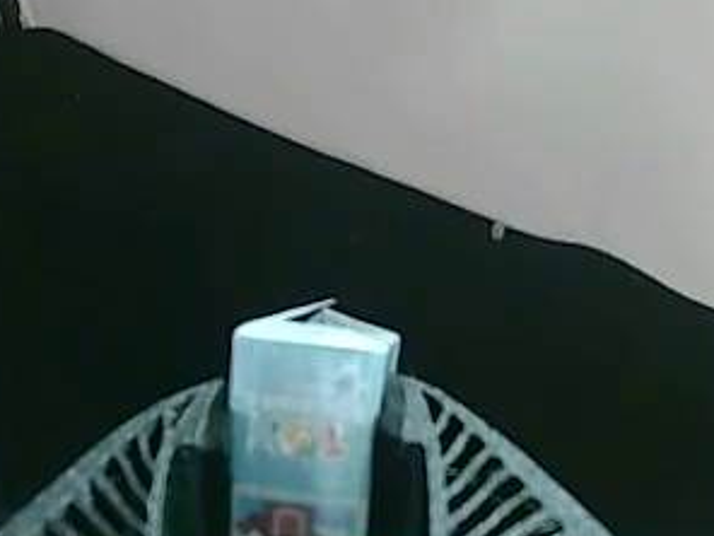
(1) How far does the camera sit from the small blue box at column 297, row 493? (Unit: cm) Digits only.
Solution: 13.1
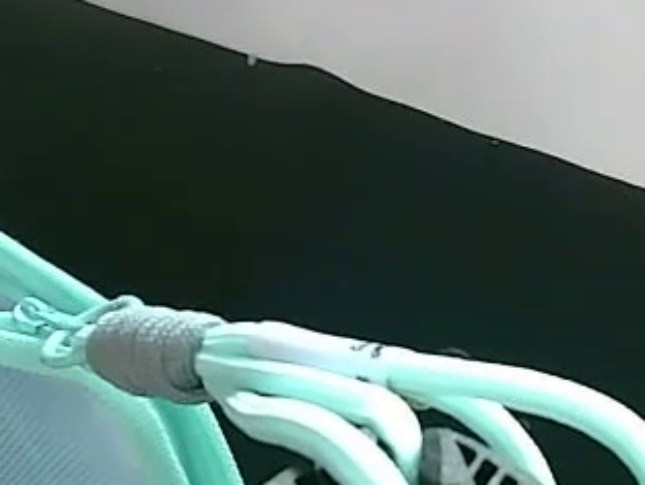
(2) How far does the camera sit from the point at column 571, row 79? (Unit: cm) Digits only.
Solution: 58.6
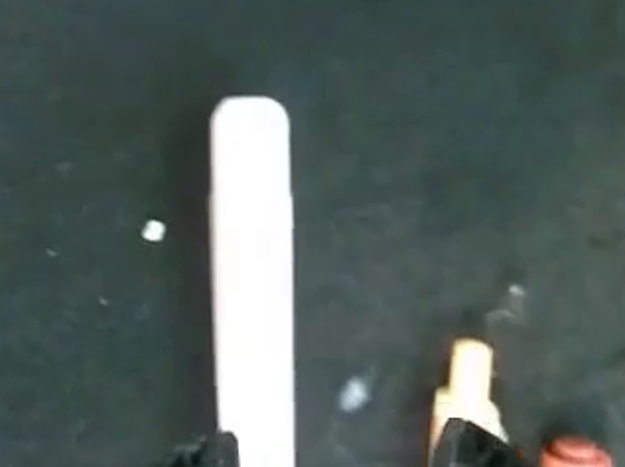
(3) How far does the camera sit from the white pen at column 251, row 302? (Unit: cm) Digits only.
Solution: 15.2
